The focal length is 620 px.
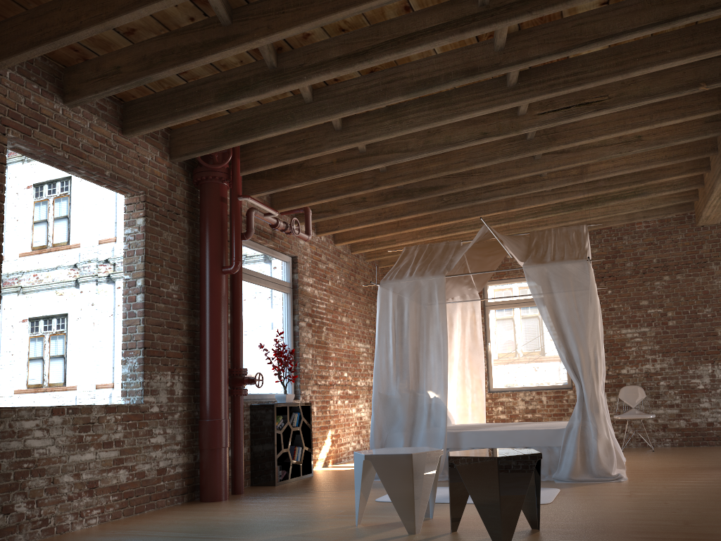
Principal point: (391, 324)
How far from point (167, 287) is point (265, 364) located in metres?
1.87

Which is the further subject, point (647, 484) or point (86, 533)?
point (647, 484)

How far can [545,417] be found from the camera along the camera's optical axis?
9.47 m

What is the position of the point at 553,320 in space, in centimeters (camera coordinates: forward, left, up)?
(617, -161, 3)

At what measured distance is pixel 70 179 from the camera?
65.8 feet

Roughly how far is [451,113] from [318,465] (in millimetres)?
4679

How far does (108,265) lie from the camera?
1913cm

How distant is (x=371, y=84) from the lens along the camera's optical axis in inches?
199

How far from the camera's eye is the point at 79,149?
4700 millimetres

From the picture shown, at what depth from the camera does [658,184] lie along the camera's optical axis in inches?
319

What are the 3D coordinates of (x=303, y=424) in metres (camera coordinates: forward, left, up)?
(7.13, 1.01, -1.15)

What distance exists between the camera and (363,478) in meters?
4.26

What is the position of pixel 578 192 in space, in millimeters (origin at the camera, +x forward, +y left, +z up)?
(7854, -2357, 1663)

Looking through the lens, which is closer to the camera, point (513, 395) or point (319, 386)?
point (319, 386)

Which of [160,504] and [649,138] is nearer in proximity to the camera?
[160,504]

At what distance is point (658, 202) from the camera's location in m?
8.63

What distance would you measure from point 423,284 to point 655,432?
4.60m

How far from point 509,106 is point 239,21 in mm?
2331

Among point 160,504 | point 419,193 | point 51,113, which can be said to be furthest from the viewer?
point 419,193

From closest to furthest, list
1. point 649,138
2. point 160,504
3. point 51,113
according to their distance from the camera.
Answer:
point 51,113, point 160,504, point 649,138

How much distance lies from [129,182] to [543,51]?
3449 mm

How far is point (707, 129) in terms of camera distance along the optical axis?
20.7 feet

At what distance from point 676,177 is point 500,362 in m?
3.78
